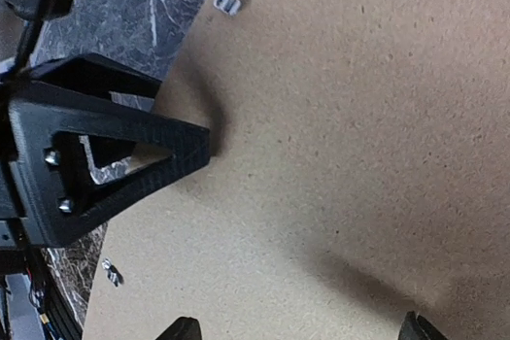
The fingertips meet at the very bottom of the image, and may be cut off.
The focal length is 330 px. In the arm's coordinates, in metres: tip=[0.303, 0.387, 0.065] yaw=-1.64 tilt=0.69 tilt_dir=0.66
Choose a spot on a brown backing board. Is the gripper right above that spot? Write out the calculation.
Brown backing board: pixel (408, 93)
Going straight down, the gripper lands at: (343, 301)
Offset right in the image ≈ 0.028 m
Offset up in the image ≈ 0.078 m
Image right, in the arm's axes = (cos(yaw), sin(yaw)) = (cos(-1.64), sin(-1.64)) = (-0.069, -0.998)
Image up, in the arm's axes = (-sin(yaw), cos(yaw)) = (0.998, -0.069)
Move = offset right · image right + offset up · image up = 0.028 · (-0.069, -0.998) + 0.078 · (0.998, -0.069) = (0.076, -0.033) m
New position = tip + move = (0.303, 0.387) + (0.076, -0.033) = (0.379, 0.354) m
Distance to move = √(0.076² + (-0.033)²) = 0.083 m
Lined up (within 0.02 m)? 0.083 ≥ 0.02, so no
